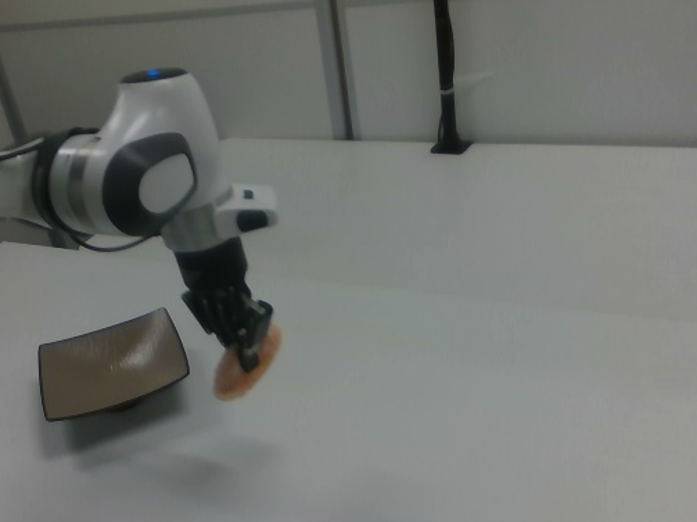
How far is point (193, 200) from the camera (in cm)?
84.4
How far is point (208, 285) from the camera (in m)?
0.903
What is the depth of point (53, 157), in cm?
79.1
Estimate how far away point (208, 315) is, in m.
0.964
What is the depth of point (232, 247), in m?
0.896
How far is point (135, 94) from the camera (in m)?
0.787
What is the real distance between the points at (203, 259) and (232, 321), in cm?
9.1
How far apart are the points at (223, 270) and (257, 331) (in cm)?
7.9
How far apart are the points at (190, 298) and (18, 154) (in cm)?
26.9
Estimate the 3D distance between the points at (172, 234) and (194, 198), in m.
0.050
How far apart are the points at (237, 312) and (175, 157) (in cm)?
21.2
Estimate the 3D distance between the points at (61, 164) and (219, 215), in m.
0.166
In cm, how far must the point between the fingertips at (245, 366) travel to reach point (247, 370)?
2.0
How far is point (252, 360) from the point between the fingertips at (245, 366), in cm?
2.9
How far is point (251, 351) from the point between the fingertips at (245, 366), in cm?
3.4
